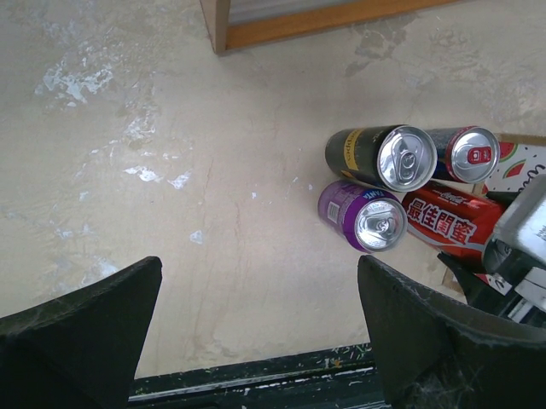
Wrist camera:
Q1. The dark can at (393,158): how wide, in inches?
A1. around 2 in

Q2. Tell me if the red can at (454,221) is wider than 4 in. Reply YES or NO.
A2. NO

Q3. Between the purple can at (368,216) and the red can at (454,221), how far is it, in inches?
A3. around 3 in

Q4. What's the range from the camera to the red can at (454,221), in inches?
A4. around 11 in

Q5. which one closer to camera, the purple can at (368,216) or the dark can at (393,158)?
A5. the dark can

